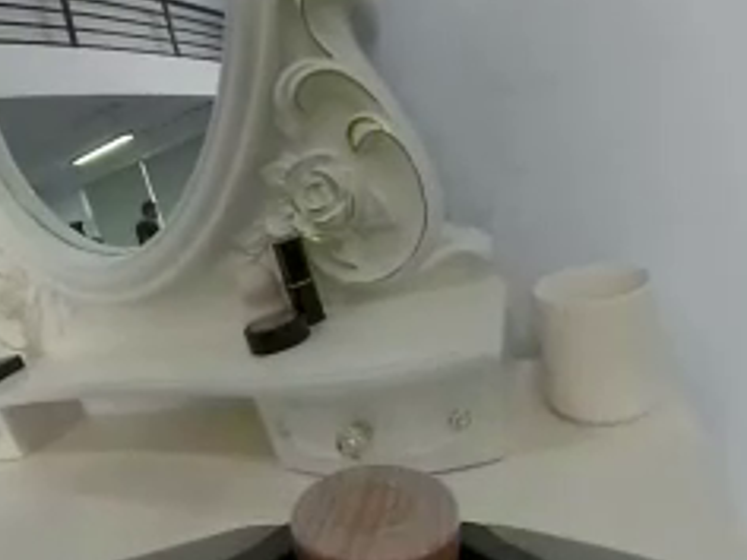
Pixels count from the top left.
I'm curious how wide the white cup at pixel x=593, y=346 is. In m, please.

0.08 metres

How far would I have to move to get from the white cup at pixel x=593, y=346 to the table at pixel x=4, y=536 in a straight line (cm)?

52 centimetres

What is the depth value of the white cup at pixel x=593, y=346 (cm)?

30 centimetres

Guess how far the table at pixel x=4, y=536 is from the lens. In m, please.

0.34 metres

